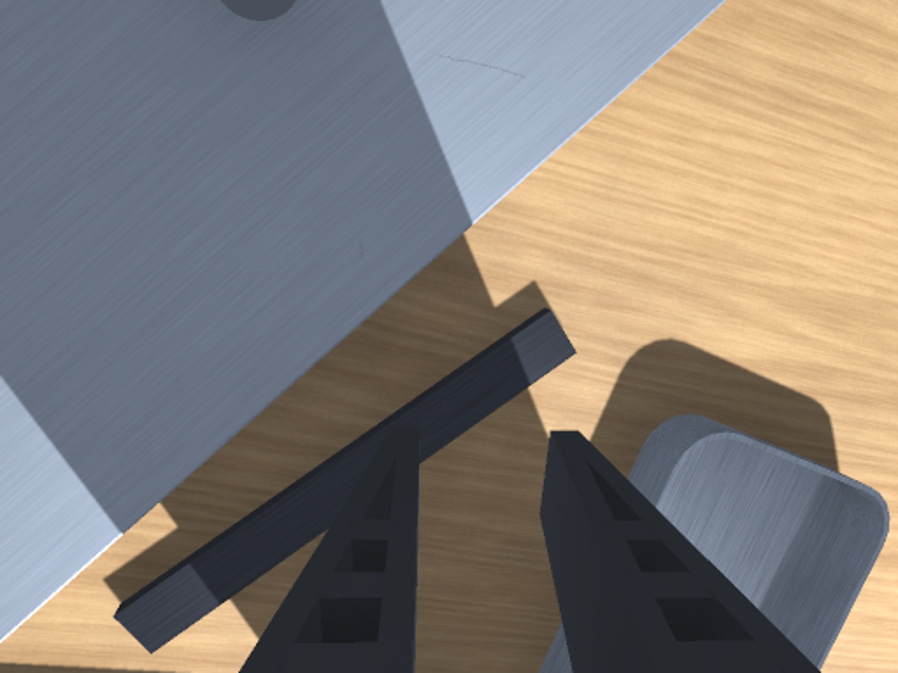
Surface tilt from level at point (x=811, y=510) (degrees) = 0°
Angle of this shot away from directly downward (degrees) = 15°
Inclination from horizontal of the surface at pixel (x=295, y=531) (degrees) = 0°
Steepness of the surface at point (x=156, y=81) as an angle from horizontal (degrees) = 0°
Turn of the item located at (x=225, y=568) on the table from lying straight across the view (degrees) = 33°
